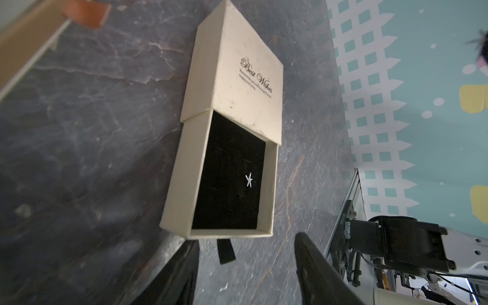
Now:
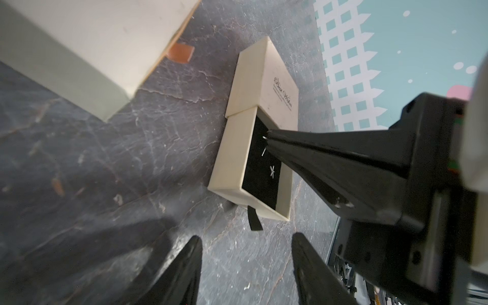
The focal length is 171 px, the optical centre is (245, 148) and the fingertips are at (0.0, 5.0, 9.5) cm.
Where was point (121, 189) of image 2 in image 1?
[27, 198]
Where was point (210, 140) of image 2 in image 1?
[169, 129]
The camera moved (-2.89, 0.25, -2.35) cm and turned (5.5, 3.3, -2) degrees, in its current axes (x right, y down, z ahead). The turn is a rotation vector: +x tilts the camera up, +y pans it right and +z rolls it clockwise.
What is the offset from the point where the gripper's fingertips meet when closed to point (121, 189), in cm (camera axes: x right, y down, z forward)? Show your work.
Same point in image 1: (27, 198)
Lens distortion: small
Corrected for the turn = (27, 198) rotated by (-5.5, -3.3, 2) degrees = (-11, 213)
Disparity in x = -11 − 121 = -132 px
Pixels from centre = -11 − 245 = -256 px
Depth = (focal length × move right − pixels from centre × move ahead) ÷ disparity = (171 × (-2.89) − (-256) × (-2.35)) ÷ (-132) = (-494.19 − 601.6) ÷ (-132) = -1095.79 ÷ (-132) = 8.3 cm
Right of the camera = (x − centre x) × depth ÷ focal length = (121 − 245) × 8.3 ÷ 171 = -6.0 cm
Down from the camera = (y − centre y) × depth ÷ focal length = (189 − 148) × 8.3 ÷ 171 = 2.0 cm
From the fingertips = (right, down, depth) − fingertips = (-6.0, 2.0, 8.3) − (0.0, 5.0, 9.5) = (-6.0, -3.0, -1.2) cm
Between the fingers? no
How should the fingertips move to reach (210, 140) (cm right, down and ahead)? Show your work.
Same point in image 1: (169, 129)
Lens distortion: small
Corrected for the turn = (169, 129) rotated by (-5.5, -3.3, 2) degrees = (158, 142)
Disparity in x = 158 − 210 = -52 px
Pixels from centre = 158 − 245 = -87 px
Depth = (focal length × move right − pixels from centre × move ahead) ÷ disparity = (171 × (-2.89) − (-87) × (-2.35)) ÷ (-52) = (-494.19 − 204.45) ÷ (-52) = -698.64 ÷ (-52) = 13.4 cm
Right of the camera = (x − centre x) × depth ÷ focal length = (210 − 245) × 13.4 ÷ 171 = -2.7 cm
Down from the camera = (y − centre y) × depth ÷ focal length = (140 − 148) × 13.4 ÷ 171 = -0.6 cm
From the fingertips = (right, down, depth) − fingertips = (-2.7, -0.6, 13.4) − (0.0, 5.0, 9.5) = (-2.7, -5.6, 3.9) cm
Between the fingers? no
